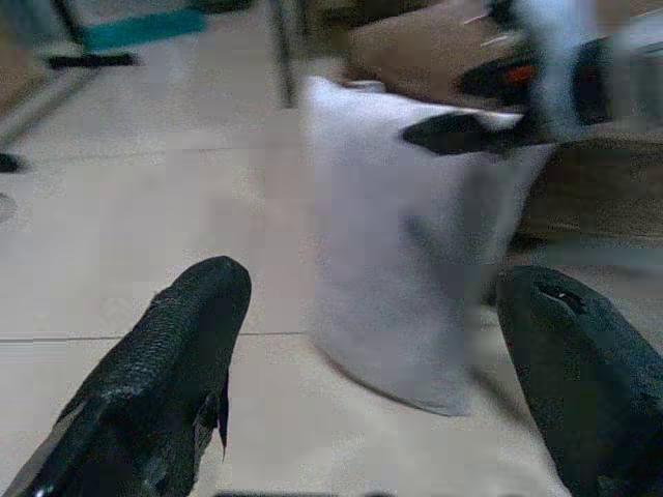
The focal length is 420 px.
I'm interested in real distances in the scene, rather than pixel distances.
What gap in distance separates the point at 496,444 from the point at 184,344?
58.7cm

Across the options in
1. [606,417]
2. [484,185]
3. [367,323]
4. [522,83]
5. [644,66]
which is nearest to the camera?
[606,417]

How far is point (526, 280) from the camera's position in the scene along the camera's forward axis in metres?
0.090

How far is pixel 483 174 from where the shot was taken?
0.388 metres

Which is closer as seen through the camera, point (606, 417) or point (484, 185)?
point (606, 417)

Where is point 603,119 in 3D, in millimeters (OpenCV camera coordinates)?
(154, -75, 246)

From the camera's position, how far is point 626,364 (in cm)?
6.5

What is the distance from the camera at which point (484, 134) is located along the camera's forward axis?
29.8cm

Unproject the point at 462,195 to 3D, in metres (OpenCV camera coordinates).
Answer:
(0.119, -0.051, 0.406)

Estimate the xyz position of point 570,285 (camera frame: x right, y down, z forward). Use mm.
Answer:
(44, 7, 81)

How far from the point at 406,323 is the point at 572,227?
22.6 centimetres

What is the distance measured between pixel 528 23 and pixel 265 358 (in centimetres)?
55.9

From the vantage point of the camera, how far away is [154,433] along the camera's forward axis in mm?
61

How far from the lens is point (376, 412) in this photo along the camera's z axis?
59.2 centimetres

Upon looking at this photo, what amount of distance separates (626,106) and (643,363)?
22.1 cm

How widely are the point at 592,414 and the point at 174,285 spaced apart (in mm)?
74

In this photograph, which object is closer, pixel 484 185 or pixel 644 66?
pixel 644 66

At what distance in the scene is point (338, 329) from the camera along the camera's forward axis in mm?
577

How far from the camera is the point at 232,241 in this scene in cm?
83.9

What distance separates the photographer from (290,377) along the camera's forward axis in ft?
2.087

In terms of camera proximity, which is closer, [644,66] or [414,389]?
[644,66]

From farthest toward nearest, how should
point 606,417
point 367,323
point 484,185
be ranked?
point 367,323 > point 484,185 > point 606,417

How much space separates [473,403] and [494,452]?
6.8 cm
